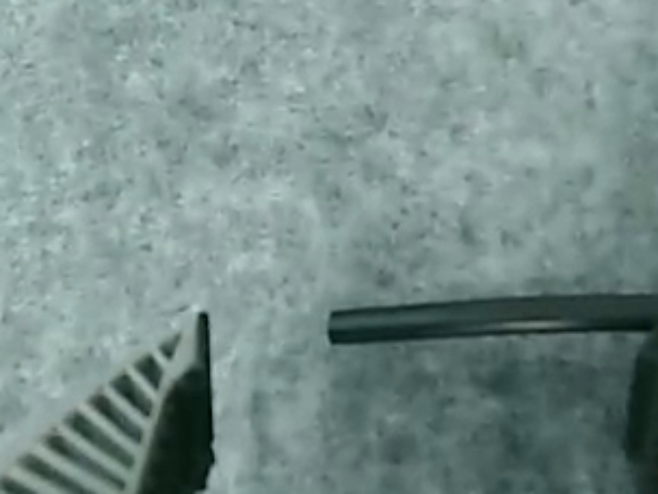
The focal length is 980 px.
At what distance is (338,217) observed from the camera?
0.16m

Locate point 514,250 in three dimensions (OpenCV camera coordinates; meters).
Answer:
(0.029, 0.000, 0.152)

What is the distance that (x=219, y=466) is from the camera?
0.508 ft

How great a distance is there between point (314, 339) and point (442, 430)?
24mm

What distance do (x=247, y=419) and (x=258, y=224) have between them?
0.03 metres

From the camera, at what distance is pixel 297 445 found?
0.15 meters

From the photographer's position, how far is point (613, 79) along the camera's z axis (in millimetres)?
153

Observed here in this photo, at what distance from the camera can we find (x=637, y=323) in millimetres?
144

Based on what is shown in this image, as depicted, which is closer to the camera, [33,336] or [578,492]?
[578,492]

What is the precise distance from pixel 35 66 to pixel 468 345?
9.3 centimetres

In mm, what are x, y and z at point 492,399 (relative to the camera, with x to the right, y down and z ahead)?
(24, 23, 148)

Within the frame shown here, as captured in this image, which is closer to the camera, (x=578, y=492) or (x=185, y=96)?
(x=578, y=492)

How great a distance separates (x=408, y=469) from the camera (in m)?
0.15

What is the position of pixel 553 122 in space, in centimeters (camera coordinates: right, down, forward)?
(3.5, -2.0, 15.4)

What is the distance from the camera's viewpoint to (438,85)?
15.9 centimetres

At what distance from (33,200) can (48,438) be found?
8.0 cm

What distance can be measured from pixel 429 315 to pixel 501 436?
0.02 m

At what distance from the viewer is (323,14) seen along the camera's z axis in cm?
16.6

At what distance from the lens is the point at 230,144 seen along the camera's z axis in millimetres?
166
